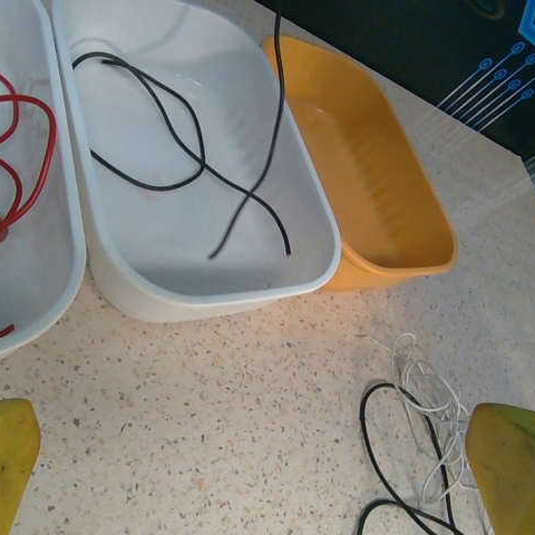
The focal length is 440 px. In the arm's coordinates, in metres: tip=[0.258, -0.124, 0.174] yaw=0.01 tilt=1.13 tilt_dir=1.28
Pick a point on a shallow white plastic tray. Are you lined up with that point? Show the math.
Shallow white plastic tray: at (152, 240)
Going straight down, the gripper lands at: (74, 487)
Offset right in the image ≈ 0.017 m
Offset up in the image ≈ 0.152 m
Image right, in the arm's axes = (cos(yaw), sin(yaw)) = (cos(0.01), sin(0.01)) = (1.000, 0.010)
Image up, in the arm's axes = (-sin(yaw), cos(yaw)) = (-0.010, 1.000)
Move = offset right · image right + offset up · image up = 0.017 · (1.000, 0.010) + 0.152 · (-0.010, 1.000) = (0.015, 0.152) m
Goal = tip + move = (0.258, -0.124) + (0.015, 0.152) = (0.273, 0.028) m
Length of the move = √(0.015² + 0.152²) = 0.153 m
Lined up (within 0.02 m)? 0.153 ≥ 0.02, so no
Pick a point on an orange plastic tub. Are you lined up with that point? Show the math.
Orange plastic tub: at (395, 227)
Going straight down, the gripper lands at: (74, 487)
Offset right in the image ≈ 0.252 m
Offset up in the image ≈ 0.247 m
Image right, in the arm's axes = (cos(yaw), sin(yaw)) = (cos(0.01), sin(0.01)) = (1.000, 0.010)
Image up, in the arm's axes = (-sin(yaw), cos(yaw)) = (-0.010, 1.000)
Move = offset right · image right + offset up · image up = 0.252 · (1.000, 0.010) + 0.247 · (-0.010, 1.000) = (0.250, 0.250) m
Goal = tip + move = (0.258, -0.124) + (0.250, 0.250) = (0.508, 0.126) m
Length of the move = √(0.250² + 0.250²) = 0.354 m
Lined up (within 0.02 m)? 0.354 ≥ 0.02, so no
